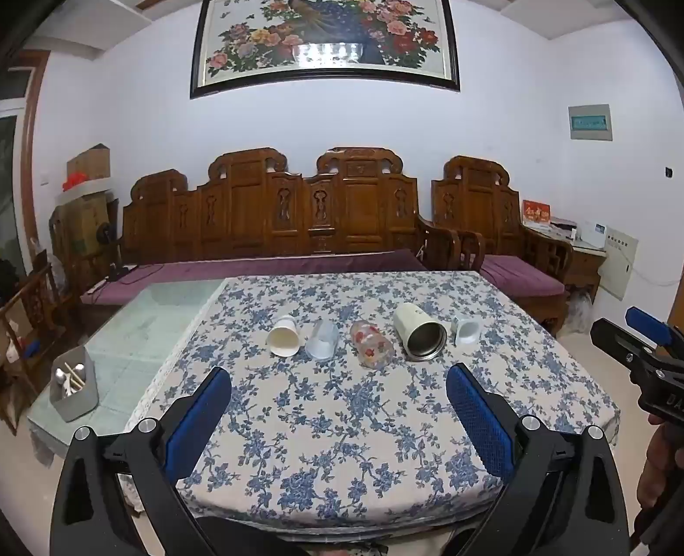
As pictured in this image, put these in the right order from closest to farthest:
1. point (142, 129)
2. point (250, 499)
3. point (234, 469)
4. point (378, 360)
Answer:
point (250, 499), point (234, 469), point (378, 360), point (142, 129)

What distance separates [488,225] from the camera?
161.3cm

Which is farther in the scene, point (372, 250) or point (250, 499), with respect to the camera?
point (372, 250)

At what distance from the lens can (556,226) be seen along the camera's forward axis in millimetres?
1534

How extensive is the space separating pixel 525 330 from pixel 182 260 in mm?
1879

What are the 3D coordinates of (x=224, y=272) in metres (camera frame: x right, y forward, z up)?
(-0.625, 1.332, 0.035)

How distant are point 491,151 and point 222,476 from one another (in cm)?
209.6

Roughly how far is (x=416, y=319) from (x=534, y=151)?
1951 millimetres

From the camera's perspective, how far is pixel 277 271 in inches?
52.33

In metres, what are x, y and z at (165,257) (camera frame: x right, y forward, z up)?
(-1.218, 1.564, 0.160)

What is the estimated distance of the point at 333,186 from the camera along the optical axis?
1.559 m

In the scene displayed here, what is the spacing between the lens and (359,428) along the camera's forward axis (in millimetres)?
373

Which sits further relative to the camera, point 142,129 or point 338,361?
point 142,129

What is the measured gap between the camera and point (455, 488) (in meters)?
0.256

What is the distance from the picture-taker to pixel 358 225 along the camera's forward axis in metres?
1.596

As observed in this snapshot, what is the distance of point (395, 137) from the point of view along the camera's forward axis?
1504 millimetres

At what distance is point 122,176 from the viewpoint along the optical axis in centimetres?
145.0

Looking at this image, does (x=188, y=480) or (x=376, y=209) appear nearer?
(x=188, y=480)

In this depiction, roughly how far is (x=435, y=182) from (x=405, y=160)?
0.773ft

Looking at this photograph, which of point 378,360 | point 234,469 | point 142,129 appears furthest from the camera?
point 142,129

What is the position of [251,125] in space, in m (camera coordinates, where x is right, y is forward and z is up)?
(-0.567, 1.440, 0.974)

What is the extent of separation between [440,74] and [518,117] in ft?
2.245

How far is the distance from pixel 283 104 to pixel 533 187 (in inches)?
72.99
